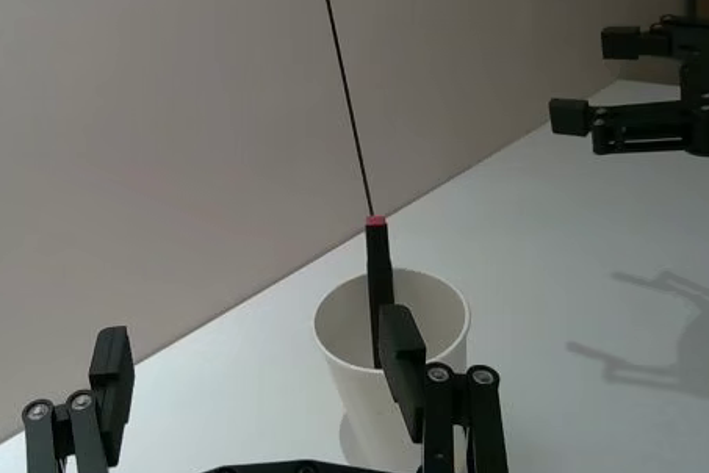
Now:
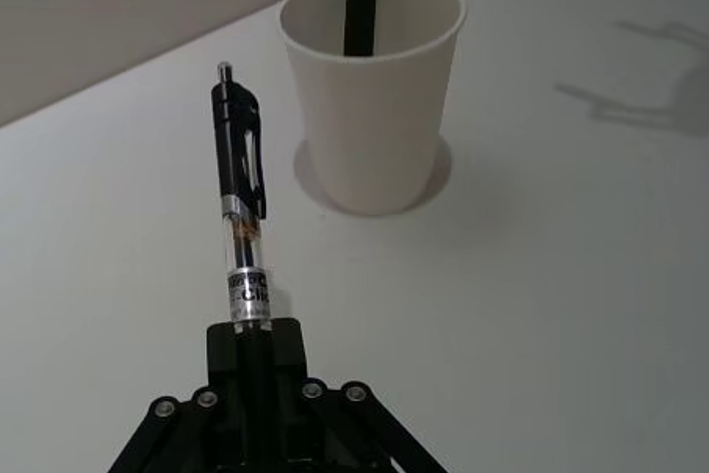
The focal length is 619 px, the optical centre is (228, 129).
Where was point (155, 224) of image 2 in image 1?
out of view
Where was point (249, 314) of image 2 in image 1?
out of view
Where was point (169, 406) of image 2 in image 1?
out of view
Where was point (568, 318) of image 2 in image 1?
out of view
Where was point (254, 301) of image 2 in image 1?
out of view
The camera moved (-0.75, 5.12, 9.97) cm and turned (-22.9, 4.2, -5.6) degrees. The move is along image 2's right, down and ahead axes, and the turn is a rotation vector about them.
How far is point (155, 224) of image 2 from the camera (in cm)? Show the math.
Same point in image 1: out of view, so can't triangulate
Depth ≈ 33.4 cm
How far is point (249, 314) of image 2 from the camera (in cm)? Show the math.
Same point in image 1: out of view, so can't triangulate
Depth ≈ 16.3 cm
